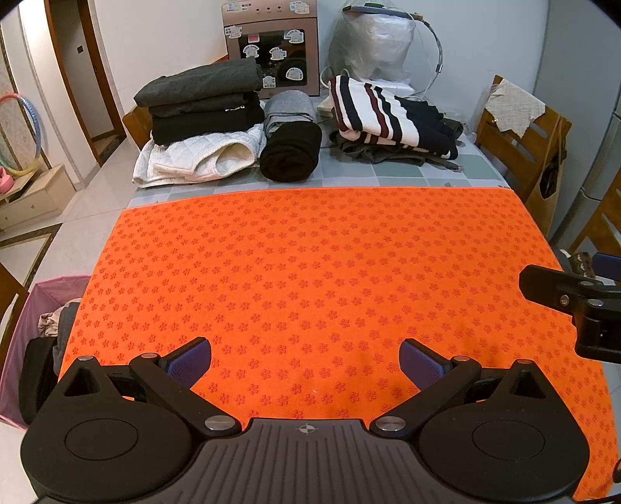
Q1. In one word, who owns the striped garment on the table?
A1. Unknown

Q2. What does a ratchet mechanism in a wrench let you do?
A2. It lets you keep turning a fastener in one direction without lifting the wrench off and repositioning it.

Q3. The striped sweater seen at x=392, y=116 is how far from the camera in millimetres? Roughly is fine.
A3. Approximately 487 millimetres.

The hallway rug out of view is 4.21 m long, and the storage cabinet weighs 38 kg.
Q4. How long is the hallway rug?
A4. The hallway rug is 4.21 m long.

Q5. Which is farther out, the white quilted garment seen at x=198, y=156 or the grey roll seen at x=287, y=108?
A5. The grey roll.

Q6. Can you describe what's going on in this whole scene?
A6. A robot's gripper reaches over a table in a room, with a bright orange patterned cloth spread across most of the tabletop. Folded and rolled clothes are piled along the far side, near a clear plastic bag and a box-like object with stickers on it. Wooden chairs stand around the table, and a pink basket holding some fabric sits on the floor to the left.

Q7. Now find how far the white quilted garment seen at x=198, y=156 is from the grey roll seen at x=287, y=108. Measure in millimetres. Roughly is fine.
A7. Approximately 227 millimetres.

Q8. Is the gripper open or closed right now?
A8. It is open.

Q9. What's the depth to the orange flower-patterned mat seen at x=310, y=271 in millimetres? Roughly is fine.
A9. Approximately 380 millimetres.

